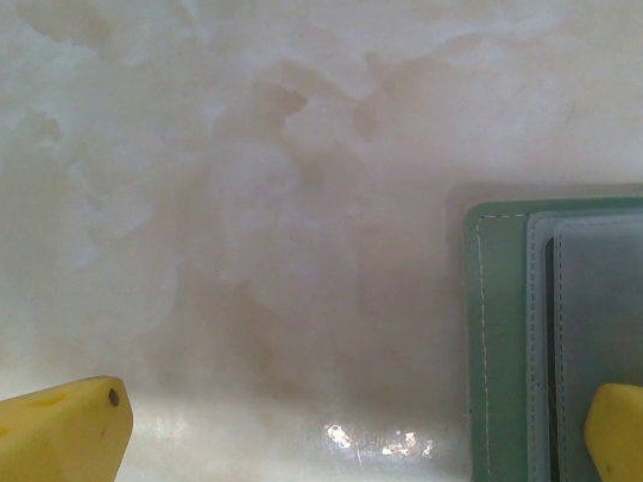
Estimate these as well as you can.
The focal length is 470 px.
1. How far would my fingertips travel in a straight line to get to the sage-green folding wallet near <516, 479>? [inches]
1.7
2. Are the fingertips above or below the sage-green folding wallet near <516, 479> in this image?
above
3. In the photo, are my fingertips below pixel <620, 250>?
yes
